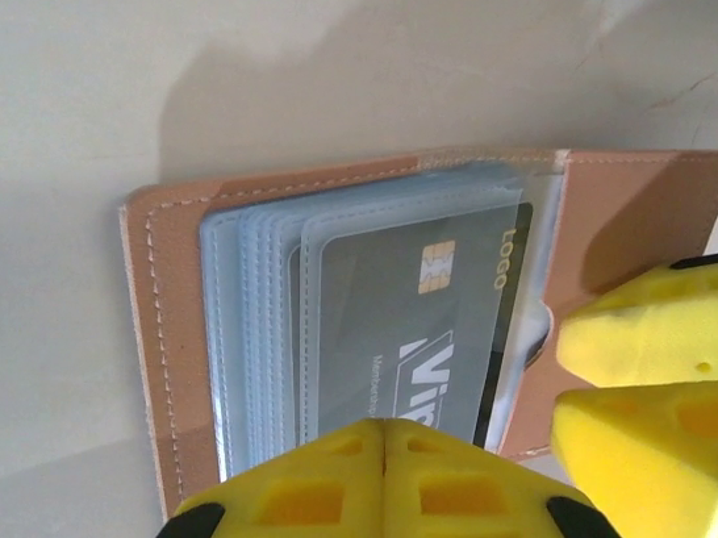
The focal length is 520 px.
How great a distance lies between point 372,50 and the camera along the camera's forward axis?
0.094 metres

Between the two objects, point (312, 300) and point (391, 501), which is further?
point (312, 300)

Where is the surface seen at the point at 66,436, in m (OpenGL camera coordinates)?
(-0.052, -0.030, -0.094)

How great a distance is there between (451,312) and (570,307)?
0.157ft

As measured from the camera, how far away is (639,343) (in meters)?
0.127

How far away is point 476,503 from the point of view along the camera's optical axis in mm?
72

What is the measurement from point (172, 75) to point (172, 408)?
0.059 meters

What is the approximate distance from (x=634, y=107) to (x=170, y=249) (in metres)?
0.134

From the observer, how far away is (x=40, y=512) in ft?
0.322

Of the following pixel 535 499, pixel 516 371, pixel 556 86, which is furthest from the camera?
pixel 516 371

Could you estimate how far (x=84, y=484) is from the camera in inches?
3.97

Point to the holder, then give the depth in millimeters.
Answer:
(166, 333), 91 millimeters

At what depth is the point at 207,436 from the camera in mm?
104

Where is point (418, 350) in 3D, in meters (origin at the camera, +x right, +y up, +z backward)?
(0.013, -0.018, -0.114)

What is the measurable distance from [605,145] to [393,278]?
3.43 inches

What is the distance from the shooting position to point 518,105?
0.394ft

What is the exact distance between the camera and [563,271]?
136 millimetres

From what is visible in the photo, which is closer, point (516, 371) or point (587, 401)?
point (587, 401)
